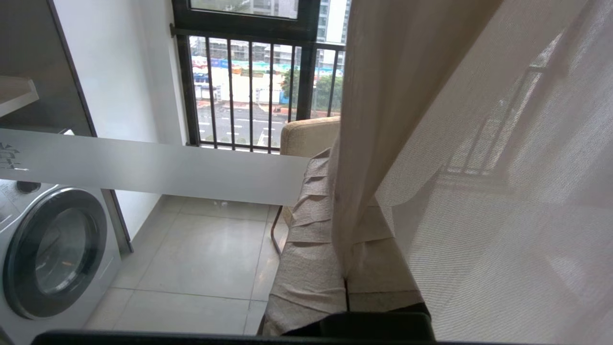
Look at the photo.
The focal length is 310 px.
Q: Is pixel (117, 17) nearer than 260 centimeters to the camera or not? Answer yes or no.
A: Yes
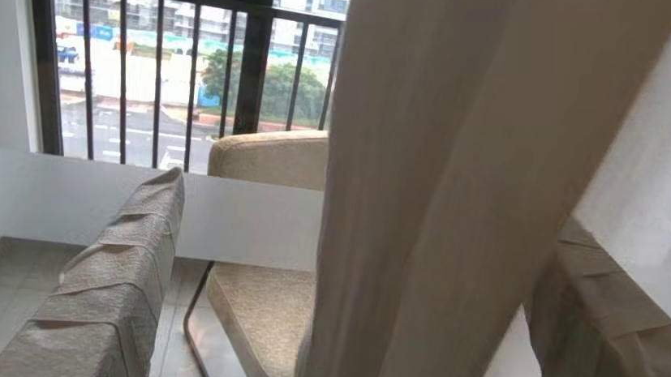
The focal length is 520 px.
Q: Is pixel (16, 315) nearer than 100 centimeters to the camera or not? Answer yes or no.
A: No
